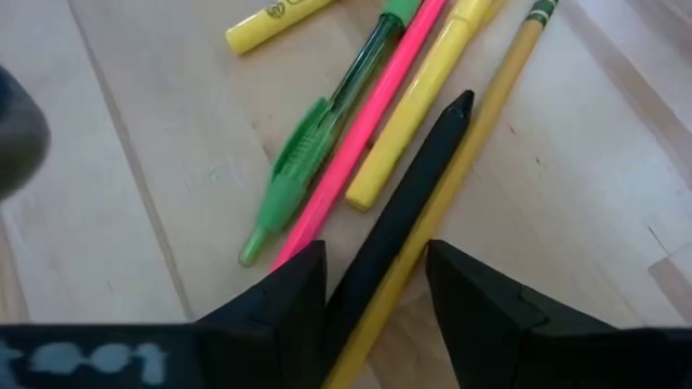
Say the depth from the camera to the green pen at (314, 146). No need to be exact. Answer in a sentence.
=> The camera is 102 millimeters from the green pen at (314, 146).
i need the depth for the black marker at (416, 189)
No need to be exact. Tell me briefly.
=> Depth: 99 millimeters.
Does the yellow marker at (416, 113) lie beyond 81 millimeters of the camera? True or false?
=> true
